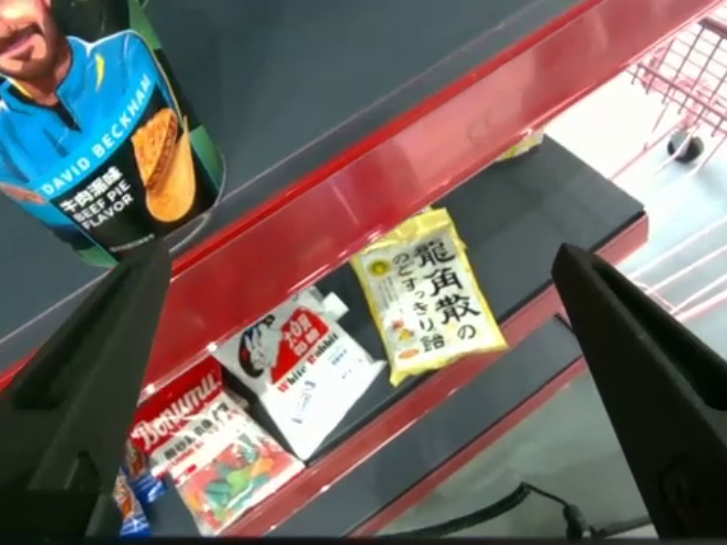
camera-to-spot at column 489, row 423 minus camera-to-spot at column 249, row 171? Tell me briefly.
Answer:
By about 74.0 centimeters.
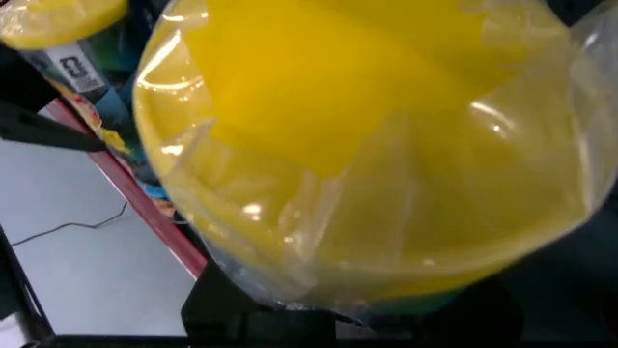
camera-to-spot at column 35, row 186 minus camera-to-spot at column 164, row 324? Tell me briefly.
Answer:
By about 39.7 centimeters.
